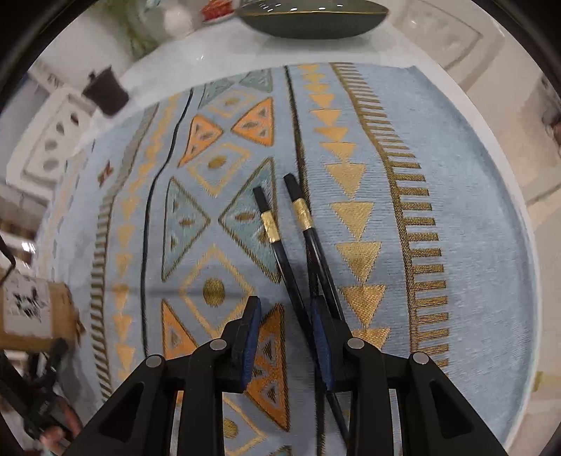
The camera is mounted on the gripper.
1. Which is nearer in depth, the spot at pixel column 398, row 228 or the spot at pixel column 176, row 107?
The spot at pixel column 398, row 228.
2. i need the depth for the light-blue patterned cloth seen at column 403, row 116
Roughly 15.3 cm from the viewpoint.
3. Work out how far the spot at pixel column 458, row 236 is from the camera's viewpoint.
It's about 11.6 cm away.
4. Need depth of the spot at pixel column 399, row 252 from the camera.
Looks like 12.3 cm.
